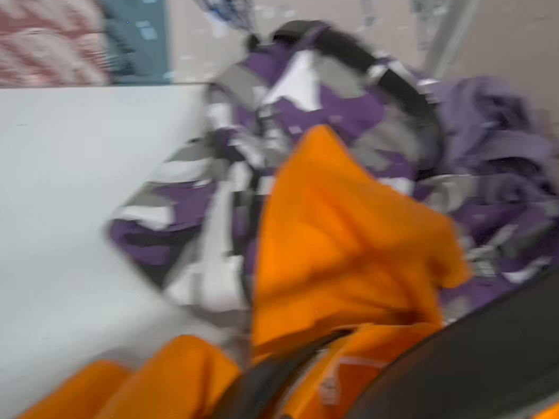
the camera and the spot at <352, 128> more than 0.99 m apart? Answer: no
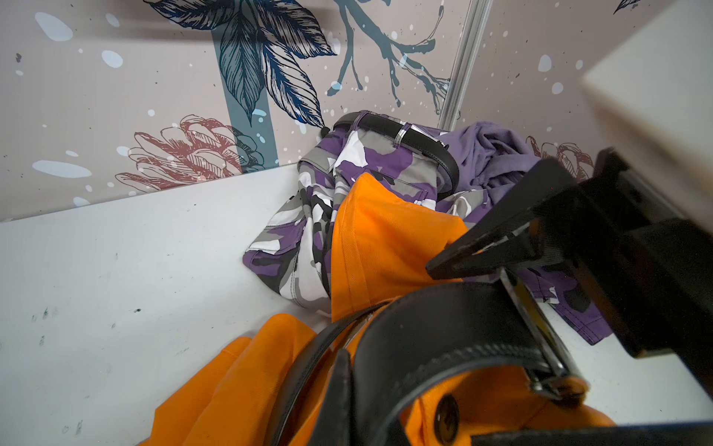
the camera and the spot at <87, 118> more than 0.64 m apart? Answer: no
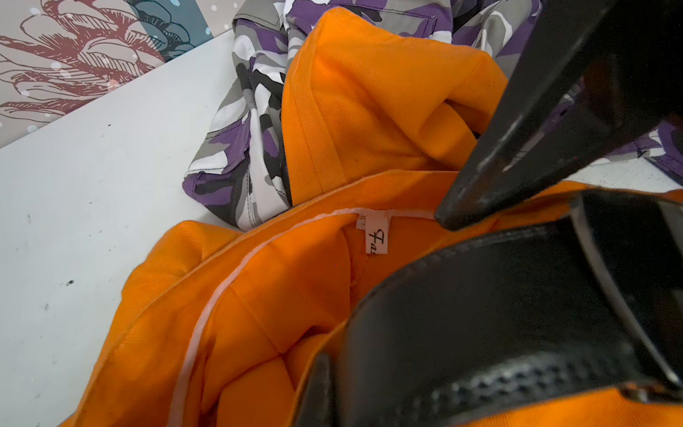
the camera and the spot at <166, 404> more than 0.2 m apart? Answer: no
